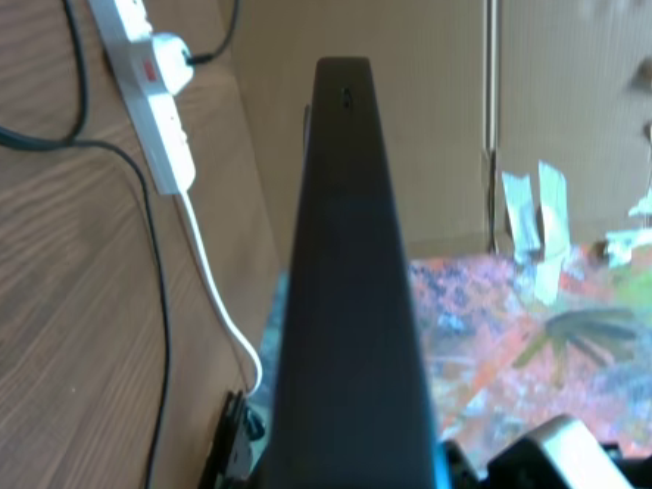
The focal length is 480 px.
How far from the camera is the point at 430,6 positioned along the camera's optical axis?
0.767 meters

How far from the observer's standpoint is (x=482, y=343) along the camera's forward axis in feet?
3.613

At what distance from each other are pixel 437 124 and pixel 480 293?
0.394 meters

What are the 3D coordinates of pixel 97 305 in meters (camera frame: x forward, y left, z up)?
(0.385, 0.179, -0.048)

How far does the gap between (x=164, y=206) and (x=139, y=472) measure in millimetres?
255

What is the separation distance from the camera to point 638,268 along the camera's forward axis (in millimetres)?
991

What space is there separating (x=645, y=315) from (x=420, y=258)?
0.552m

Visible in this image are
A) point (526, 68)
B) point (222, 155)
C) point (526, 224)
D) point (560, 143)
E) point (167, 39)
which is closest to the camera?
point (167, 39)

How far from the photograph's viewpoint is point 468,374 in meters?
1.147

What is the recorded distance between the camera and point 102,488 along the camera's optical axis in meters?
0.364

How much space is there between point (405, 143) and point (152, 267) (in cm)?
55.1

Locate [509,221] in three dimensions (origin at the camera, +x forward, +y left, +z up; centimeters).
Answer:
(94.5, -37.1, 4.6)

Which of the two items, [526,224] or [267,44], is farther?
[526,224]

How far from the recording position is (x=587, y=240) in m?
0.961

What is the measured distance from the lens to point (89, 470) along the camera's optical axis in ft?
1.153

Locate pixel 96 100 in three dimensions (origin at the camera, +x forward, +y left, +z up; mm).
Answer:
(414, 194, 122)

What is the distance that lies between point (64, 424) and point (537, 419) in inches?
46.72

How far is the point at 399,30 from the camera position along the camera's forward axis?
2.583ft

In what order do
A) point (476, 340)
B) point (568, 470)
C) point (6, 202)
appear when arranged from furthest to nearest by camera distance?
point (476, 340) → point (6, 202) → point (568, 470)

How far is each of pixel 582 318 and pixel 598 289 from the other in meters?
0.082

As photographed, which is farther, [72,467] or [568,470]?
[72,467]

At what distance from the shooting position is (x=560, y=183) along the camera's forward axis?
2.963 ft

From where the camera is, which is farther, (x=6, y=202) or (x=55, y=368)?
(x=55, y=368)
